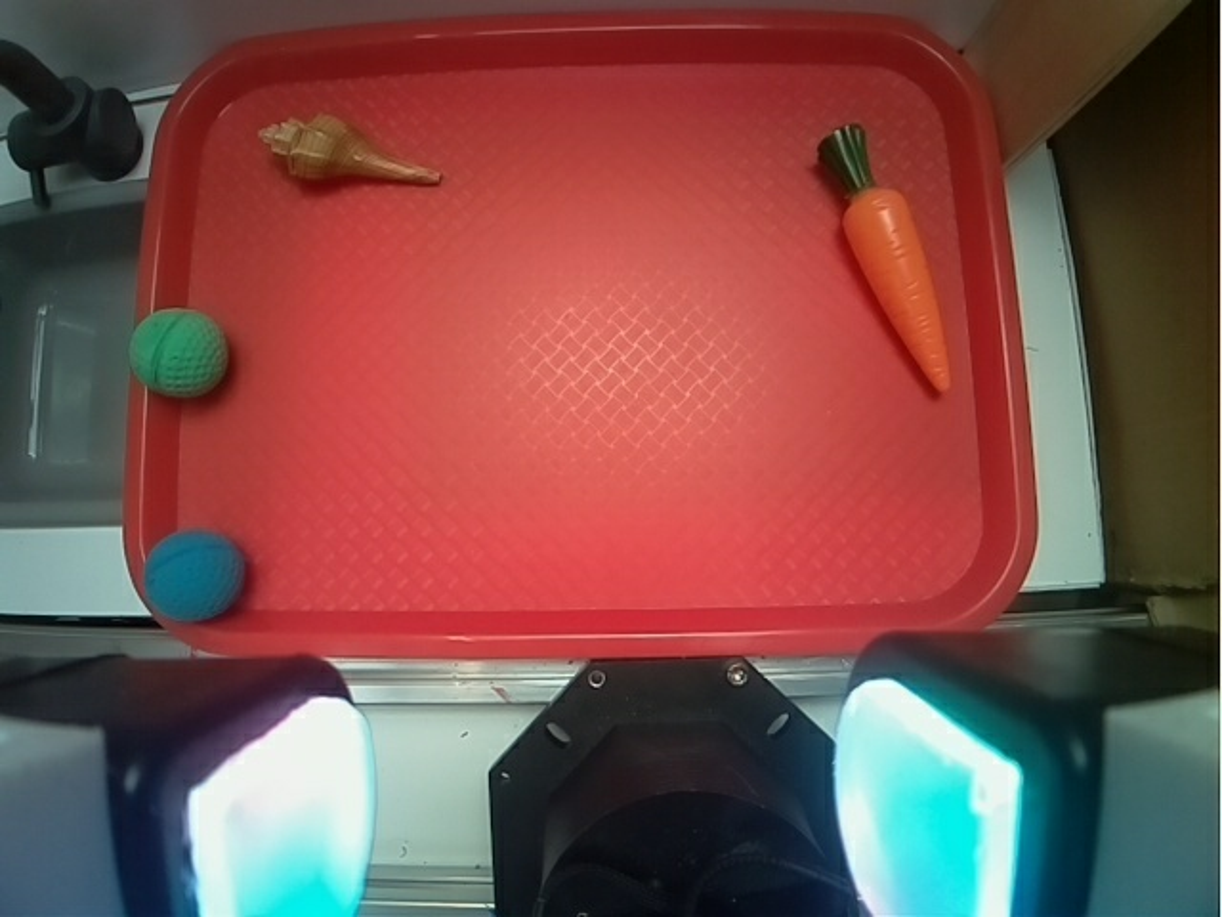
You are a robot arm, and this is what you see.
1. Say how far the red tray located at 592,381 is from the toy carrot located at 894,260.
My estimate is 0.156 metres.
2. Say how far the seashell located at 342,155 is from the blue ball located at 193,574.
My estimate is 0.218 metres.
3. Test: the pale green ball located at 178,354 width greater than 0.03 metres? Answer yes or no.
yes
